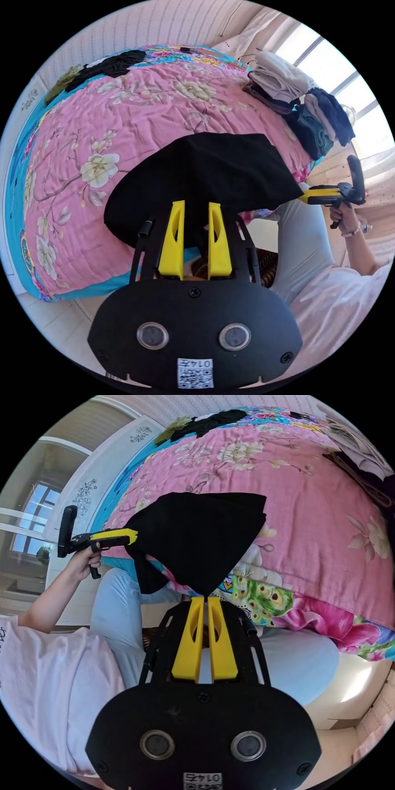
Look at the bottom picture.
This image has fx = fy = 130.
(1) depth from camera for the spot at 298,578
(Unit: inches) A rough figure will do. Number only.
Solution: 7
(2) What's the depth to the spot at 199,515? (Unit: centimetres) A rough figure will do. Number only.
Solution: 24
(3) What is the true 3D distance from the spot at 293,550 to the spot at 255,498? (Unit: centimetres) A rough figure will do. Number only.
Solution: 13
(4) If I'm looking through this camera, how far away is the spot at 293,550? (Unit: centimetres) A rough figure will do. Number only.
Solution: 17
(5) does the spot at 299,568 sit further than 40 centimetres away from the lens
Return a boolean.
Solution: False
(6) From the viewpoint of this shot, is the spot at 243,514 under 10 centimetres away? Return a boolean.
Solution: False
